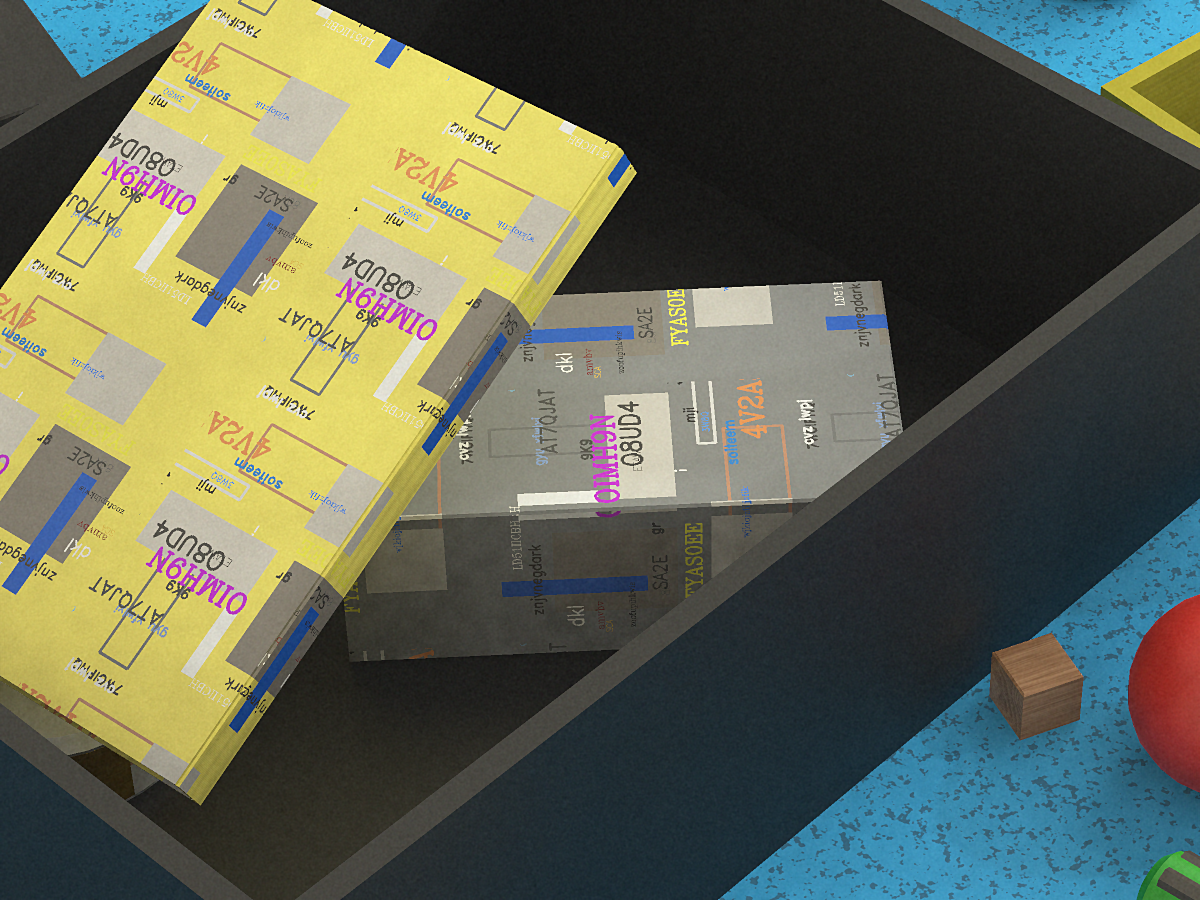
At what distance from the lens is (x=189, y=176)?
3.766 ft

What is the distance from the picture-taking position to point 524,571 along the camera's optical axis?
45.46 inches

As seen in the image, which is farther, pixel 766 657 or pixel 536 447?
pixel 536 447

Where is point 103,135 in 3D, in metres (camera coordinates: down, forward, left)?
(-0.098, 1.209, 0.155)

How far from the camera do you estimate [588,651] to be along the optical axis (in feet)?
3.872

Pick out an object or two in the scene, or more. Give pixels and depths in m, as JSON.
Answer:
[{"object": "cube", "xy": [1036, 686], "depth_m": 1.142}]

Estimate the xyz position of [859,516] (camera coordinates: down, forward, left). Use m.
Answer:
(0.018, 1.064, -0.071)

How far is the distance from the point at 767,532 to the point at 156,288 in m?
0.194

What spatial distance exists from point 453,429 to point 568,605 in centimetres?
9.3

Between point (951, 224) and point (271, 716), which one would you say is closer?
point (271, 716)

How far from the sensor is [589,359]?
46.71 inches

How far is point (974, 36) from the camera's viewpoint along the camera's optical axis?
1.207 meters

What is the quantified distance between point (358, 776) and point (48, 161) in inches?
8.52

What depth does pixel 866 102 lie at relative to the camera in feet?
4.115

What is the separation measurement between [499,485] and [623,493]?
3.7 cm

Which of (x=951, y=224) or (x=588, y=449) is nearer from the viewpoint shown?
(x=588, y=449)

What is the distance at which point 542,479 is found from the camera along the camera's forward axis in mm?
1148

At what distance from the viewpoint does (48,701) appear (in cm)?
108.5
